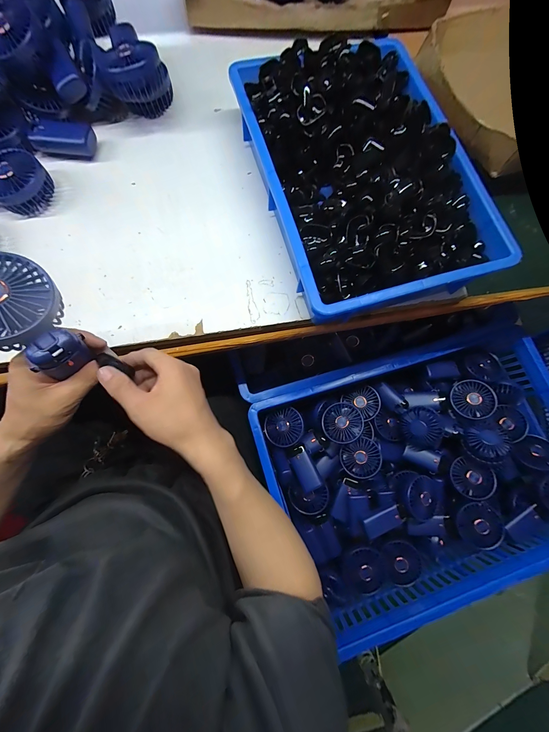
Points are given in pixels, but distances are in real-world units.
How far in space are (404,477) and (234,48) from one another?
0.98 meters

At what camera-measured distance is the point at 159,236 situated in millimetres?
436

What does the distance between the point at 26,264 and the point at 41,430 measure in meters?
0.16

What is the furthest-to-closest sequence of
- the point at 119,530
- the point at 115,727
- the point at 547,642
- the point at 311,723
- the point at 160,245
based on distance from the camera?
the point at 547,642 → the point at 160,245 → the point at 119,530 → the point at 311,723 → the point at 115,727

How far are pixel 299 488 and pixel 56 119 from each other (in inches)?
31.52

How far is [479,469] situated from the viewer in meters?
0.62

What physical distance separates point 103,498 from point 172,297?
29.0 centimetres

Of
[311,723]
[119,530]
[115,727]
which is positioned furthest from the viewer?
[119,530]

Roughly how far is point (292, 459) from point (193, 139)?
2.076 ft

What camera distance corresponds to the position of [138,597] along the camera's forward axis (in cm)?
21.6

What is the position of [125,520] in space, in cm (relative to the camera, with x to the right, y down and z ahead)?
(-18.2, 18.9, 33.7)

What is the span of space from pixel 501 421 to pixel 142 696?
2.618ft

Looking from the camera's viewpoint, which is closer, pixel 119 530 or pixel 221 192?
pixel 119 530

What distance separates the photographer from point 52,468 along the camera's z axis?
494 mm

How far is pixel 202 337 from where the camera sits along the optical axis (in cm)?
40.6

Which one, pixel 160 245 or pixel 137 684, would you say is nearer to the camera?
pixel 137 684

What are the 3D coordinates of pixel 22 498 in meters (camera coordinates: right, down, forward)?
(-0.415, 0.218, 0.454)

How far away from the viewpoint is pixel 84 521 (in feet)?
1.09

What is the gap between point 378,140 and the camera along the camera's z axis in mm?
395

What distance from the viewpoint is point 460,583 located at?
1.754 ft

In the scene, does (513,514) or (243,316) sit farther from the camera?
(513,514)

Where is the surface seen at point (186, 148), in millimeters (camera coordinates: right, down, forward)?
(-153, -382, 484)

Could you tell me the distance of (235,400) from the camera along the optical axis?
0.60m
